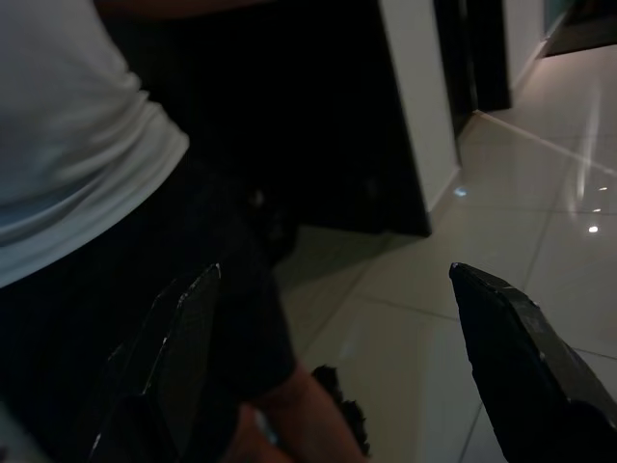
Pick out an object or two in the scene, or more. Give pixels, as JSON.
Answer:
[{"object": "white shirt", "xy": [67, 126]}]

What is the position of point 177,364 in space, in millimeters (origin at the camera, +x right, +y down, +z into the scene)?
(-26, 26, 78)

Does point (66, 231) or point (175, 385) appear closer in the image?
point (175, 385)

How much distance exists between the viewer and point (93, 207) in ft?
1.02

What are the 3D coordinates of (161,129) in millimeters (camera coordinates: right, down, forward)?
(-142, -98, 373)

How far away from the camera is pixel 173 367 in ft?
0.25

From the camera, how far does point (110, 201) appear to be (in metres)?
0.32

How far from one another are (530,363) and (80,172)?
32.0 centimetres

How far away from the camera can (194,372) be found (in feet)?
0.28

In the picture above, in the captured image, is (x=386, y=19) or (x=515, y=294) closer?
(x=515, y=294)

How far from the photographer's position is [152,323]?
8.1 centimetres

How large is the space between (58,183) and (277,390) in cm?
33.1

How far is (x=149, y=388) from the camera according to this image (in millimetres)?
68

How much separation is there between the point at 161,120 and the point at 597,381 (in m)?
0.39

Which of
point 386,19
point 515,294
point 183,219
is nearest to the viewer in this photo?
point 515,294

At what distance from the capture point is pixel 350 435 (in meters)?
0.59

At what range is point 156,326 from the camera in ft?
0.26

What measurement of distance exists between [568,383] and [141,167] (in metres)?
0.35
